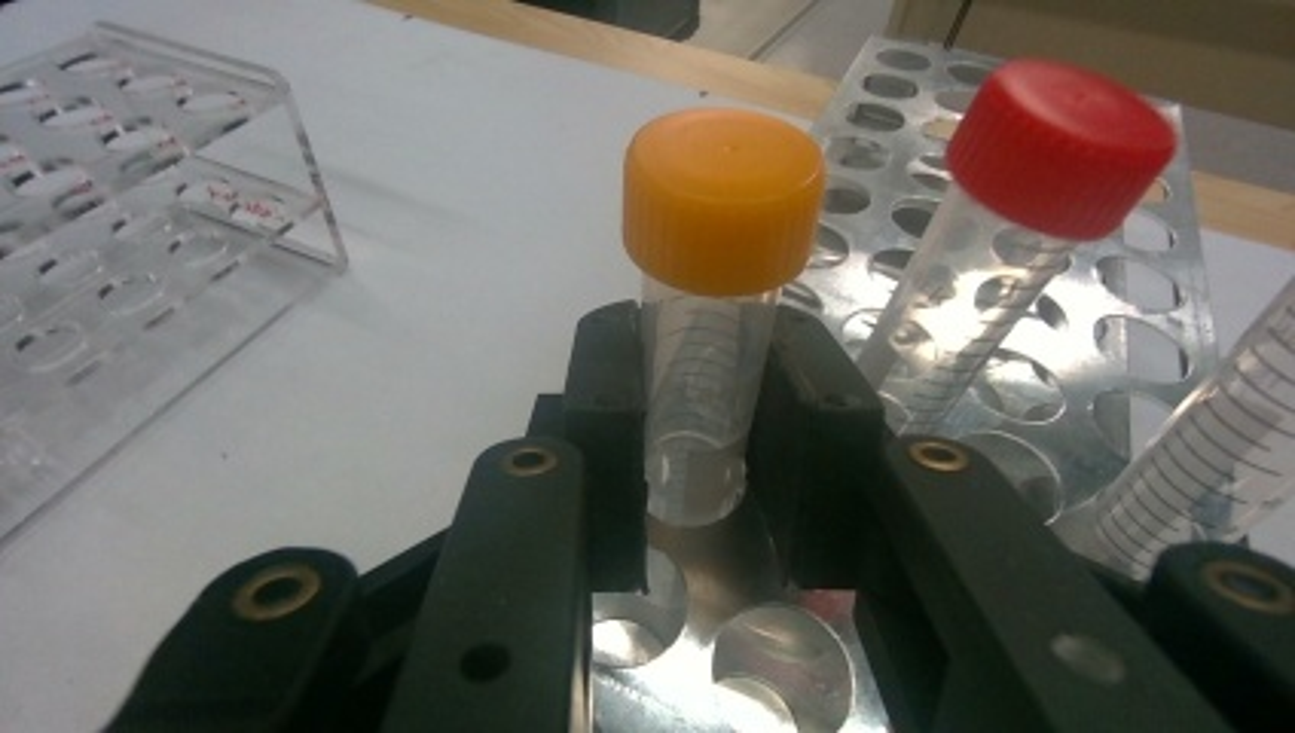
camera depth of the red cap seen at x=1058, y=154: 3 inches.
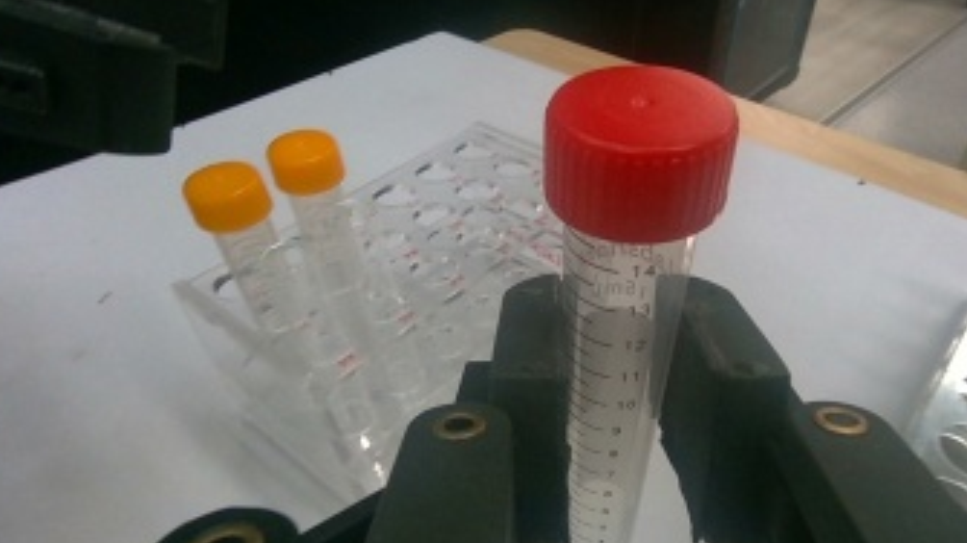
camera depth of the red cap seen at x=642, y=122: 2 inches.
